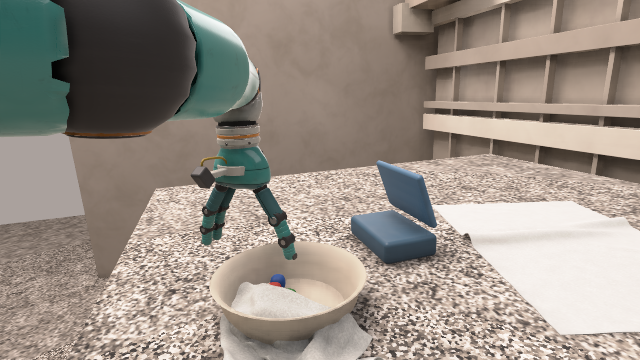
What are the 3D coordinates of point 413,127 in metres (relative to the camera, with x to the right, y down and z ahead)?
(0.640, -0.360, 2.381)

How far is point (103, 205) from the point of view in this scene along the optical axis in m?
1.893

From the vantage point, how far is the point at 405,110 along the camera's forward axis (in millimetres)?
2333

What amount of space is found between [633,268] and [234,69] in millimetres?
650

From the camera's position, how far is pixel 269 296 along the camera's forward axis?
0.445 meters

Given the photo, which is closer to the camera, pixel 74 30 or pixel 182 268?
pixel 74 30

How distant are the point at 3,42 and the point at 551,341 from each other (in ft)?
1.679

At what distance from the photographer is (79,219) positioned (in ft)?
9.745

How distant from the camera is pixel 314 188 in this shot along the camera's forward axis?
3.437 feet

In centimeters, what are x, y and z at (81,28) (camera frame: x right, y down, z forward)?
(-9.6, -6.1, 14.0)

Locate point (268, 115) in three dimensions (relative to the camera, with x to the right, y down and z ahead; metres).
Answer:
(-0.305, -0.382, 2.060)

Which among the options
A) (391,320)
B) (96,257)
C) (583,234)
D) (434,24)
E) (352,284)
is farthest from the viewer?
(434,24)

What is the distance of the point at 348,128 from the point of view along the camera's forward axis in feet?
7.334

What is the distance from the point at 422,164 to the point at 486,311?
0.929m

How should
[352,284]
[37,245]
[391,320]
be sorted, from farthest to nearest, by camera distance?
[37,245]
[352,284]
[391,320]

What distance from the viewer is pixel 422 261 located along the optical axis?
58.1 centimetres

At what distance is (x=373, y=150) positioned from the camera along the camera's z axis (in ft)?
7.630

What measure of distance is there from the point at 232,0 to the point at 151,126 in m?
1.961

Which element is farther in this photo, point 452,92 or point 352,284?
point 452,92

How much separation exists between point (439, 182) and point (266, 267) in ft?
2.324

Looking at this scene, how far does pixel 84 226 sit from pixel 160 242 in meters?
2.644

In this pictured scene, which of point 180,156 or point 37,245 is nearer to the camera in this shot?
point 180,156

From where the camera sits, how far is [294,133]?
2.133m
